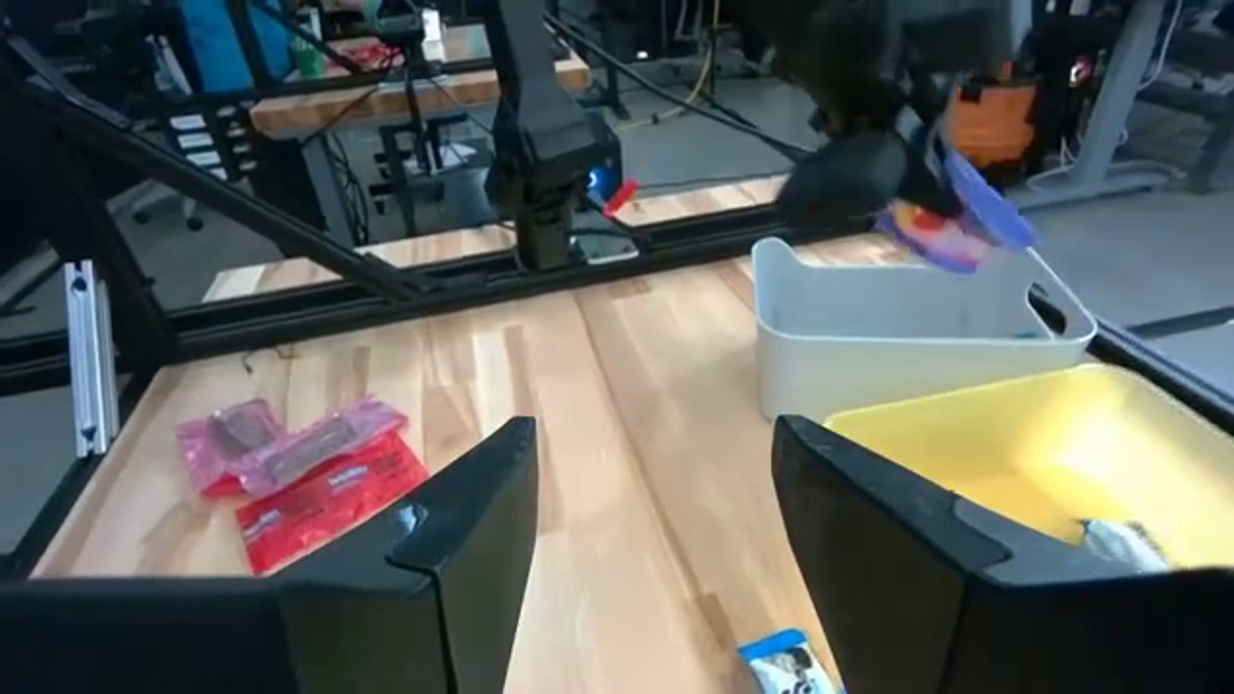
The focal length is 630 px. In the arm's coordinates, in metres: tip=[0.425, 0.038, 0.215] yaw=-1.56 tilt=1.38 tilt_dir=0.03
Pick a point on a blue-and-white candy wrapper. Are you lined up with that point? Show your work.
Blue-and-white candy wrapper: at (781, 662)
Spot straight below the gripper: below the image
Error right in the image ≈ 0.046 m
Error up in the image ≈ 0.084 m
Image right, in the arm's axes = (cos(yaw), sin(yaw)) = (cos(-1.56), sin(-1.56)) = (0.011, -1.000)
Image up, in the arm's axes = (-sin(yaw), cos(yaw)) = (1.000, 0.011)
Move = error right × image right + error up × image up = 0.046 × (0.011, -1.000) + 0.084 × (1.000, 0.011) = (0.085, -0.045) m
New position = tip + move = (0.425, 0.038) + (0.085, -0.045) = (0.510, -0.007) m
Length of the move = √(0.085² + (-0.045)²) = 0.096 m
Lined up (within 0.02 m)? 0.096 ≥ 0.02, so no
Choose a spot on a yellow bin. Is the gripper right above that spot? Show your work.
Yellow bin: at (1069, 446)
Spot straight below the gripper: below the image
Error right in the image ≈ 0.244 m
Error up in the image ≈ 0.204 m
Image right, in the arm's axes = (cos(yaw), sin(yaw)) = (cos(-1.56), sin(-1.56)) = (0.011, -1.000)
Image up, in the arm's axes = (-sin(yaw), cos(yaw)) = (1.000, 0.011)
Move = error right × image right + error up × image up = 0.244 × (0.011, -1.000) + 0.204 × (1.000, 0.011) = (0.207, -0.242) m
New position = tip + move = (0.425, 0.038) + (0.207, -0.242) = (0.632, -0.204) m
Length of the move = √(0.207² + (-0.242)²) = 0.318 m
Lined up (within 0.02 m)? 0.318 ≥ 0.02, so no
